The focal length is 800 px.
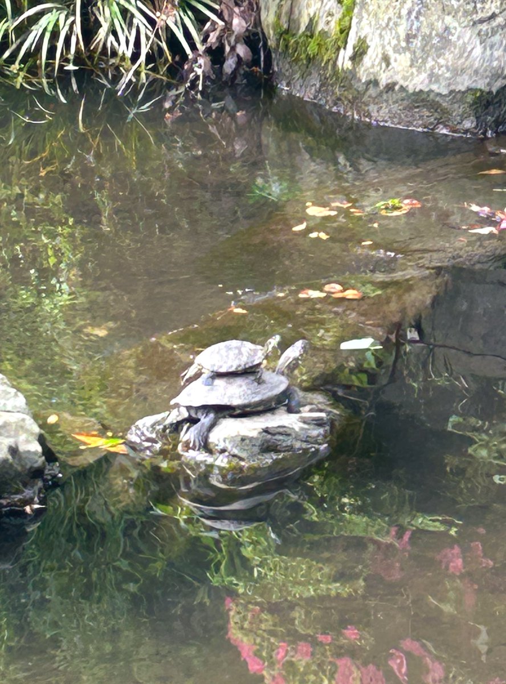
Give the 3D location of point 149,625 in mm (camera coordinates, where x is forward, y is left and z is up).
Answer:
(2539, 331, -901)

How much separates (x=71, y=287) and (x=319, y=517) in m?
2.47

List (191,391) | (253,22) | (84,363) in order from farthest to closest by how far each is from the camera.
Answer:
(253,22) → (84,363) → (191,391)

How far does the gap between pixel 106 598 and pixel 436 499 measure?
125cm

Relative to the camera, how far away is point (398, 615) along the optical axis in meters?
2.50

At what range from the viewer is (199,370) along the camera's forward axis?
3.73 metres

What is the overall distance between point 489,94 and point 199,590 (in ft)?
18.4

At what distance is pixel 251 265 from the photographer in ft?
16.2

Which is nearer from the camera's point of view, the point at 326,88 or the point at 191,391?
the point at 191,391

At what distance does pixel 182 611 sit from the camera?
8.46 feet

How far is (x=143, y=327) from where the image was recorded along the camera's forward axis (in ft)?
14.2

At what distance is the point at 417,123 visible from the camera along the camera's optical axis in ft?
23.8

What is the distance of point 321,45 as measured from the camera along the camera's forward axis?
794 centimetres

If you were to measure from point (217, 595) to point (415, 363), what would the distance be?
167 centimetres

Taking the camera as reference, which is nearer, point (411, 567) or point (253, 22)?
point (411, 567)

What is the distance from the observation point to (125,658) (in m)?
2.44

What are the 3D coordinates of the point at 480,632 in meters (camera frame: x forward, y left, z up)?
(2.42, -0.69, -0.88)

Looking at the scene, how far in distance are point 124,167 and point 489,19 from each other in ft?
11.0

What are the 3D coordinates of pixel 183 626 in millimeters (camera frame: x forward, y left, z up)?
(2518, 218, -895)

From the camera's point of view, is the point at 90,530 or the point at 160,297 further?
the point at 160,297

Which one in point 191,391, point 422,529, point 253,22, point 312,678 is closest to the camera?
point 312,678

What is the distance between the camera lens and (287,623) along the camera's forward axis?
2.53 metres

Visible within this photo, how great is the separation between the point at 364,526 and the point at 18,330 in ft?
7.65
